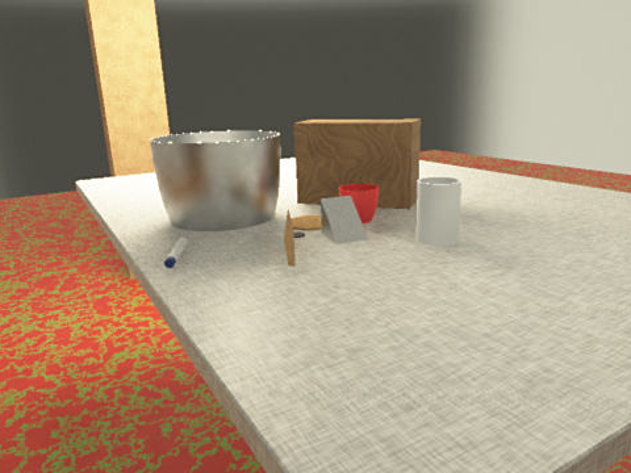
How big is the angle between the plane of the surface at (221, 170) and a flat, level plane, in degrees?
88

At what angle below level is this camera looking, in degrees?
17

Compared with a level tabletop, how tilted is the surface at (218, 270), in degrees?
0

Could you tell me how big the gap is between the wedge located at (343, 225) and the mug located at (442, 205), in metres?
0.080

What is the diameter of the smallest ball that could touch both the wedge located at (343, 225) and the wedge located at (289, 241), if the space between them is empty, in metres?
0.060

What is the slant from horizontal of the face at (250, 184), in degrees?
85

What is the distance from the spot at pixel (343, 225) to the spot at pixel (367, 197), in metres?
0.100

